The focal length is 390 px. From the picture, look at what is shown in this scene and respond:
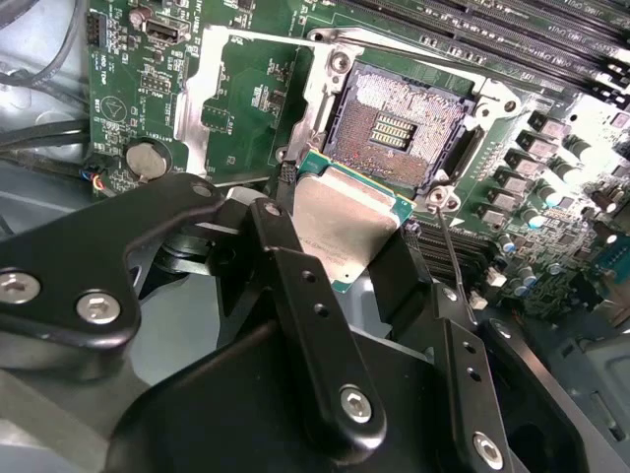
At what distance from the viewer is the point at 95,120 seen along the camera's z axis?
0.190 metres

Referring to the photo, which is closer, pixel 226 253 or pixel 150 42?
pixel 226 253

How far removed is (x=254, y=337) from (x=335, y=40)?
0.134 meters

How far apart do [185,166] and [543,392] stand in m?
0.180

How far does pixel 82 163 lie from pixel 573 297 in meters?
0.308

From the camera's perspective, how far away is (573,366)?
21.4cm

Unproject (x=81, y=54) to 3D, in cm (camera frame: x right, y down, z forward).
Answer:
(-11.2, -8.6, 18.6)

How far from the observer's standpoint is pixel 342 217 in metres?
0.147

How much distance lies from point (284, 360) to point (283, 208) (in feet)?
0.188

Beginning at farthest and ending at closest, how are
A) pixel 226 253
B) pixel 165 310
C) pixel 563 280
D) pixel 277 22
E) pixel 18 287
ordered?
pixel 563 280 > pixel 165 310 > pixel 277 22 > pixel 226 253 > pixel 18 287

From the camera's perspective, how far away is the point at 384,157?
0.194 m

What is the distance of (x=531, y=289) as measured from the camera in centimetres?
24.7

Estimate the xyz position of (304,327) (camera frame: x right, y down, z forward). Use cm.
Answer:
(-0.2, 1.8, 7.4)

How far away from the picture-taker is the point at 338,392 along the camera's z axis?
6.4 cm

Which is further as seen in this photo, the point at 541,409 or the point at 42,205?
the point at 42,205

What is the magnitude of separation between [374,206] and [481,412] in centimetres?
8.3

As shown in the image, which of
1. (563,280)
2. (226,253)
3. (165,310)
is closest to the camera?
(226,253)

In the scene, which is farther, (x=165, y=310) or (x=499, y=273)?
(x=499, y=273)

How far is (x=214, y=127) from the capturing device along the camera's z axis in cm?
19.1

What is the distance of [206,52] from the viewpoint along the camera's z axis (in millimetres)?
171

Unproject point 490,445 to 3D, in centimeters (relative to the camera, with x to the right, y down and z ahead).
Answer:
(3.1, 3.7, 6.7)

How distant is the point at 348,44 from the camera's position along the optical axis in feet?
0.532

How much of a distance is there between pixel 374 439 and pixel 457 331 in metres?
0.047
